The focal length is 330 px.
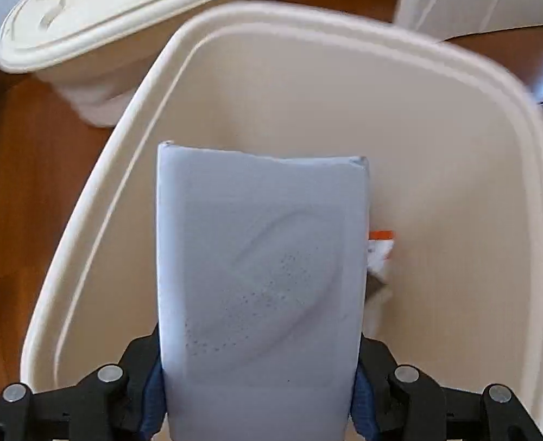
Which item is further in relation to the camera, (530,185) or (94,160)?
(94,160)

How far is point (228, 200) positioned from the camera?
8.0cm

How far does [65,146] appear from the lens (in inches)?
16.74

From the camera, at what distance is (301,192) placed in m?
0.081

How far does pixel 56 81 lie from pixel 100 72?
0.176 feet

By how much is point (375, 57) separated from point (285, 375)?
15.8cm

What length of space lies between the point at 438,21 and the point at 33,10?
65.2 cm

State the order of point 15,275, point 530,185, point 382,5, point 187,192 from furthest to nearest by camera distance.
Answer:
point 382,5 → point 15,275 → point 530,185 → point 187,192

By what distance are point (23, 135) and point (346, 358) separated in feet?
1.949

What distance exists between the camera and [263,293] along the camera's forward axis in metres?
0.080

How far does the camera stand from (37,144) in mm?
430

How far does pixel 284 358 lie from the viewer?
0.266 feet

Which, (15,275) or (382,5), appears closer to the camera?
(15,275)

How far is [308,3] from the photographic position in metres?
0.617

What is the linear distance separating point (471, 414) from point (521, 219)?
0.116 metres

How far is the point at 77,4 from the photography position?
10.58 inches

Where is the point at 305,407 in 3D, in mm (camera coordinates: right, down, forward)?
(10, 52, 82)

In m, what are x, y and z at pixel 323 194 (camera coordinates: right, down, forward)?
(0.013, -0.006, 0.081)

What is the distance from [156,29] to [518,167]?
1.029 feet

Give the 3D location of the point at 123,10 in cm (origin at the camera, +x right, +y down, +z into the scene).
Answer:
(-13.2, -19.4, 24.0)

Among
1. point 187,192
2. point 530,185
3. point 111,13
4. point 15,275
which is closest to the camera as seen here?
point 187,192

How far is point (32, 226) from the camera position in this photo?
1.225 ft

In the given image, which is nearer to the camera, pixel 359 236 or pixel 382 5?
pixel 359 236
